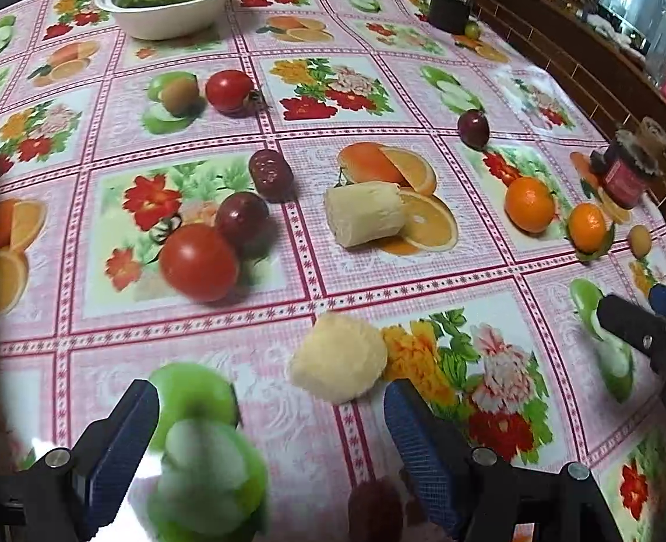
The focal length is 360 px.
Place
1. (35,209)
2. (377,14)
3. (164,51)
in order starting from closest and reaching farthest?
(35,209), (164,51), (377,14)

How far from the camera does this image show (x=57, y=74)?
0.232 meters

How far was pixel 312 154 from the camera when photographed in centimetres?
21.5

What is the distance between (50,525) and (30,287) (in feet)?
0.486

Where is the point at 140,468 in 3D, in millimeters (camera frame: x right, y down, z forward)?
(-72, 78, 110)

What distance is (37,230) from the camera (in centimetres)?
15.3

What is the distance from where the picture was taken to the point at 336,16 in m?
0.360

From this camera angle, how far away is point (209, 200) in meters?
0.183

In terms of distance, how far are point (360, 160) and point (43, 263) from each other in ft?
0.642

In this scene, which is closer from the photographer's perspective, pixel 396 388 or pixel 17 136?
pixel 396 388

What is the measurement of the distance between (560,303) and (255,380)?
0.184 metres

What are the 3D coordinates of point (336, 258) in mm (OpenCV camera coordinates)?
(2, -6, 178)

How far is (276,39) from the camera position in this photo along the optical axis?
11.53 inches

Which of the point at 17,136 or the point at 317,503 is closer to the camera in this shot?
the point at 317,503

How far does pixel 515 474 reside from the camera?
0.069 metres

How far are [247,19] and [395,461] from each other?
1.369 ft

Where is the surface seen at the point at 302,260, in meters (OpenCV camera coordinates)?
(-0.015, -0.005, 0.173)

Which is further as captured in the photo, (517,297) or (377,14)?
(377,14)

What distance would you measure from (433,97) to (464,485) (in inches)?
11.75

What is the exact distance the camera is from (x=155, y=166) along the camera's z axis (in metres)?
0.191

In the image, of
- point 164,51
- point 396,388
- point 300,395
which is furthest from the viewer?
point 164,51

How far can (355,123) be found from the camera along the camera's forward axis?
0.240 m

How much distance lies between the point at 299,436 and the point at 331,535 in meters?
0.043
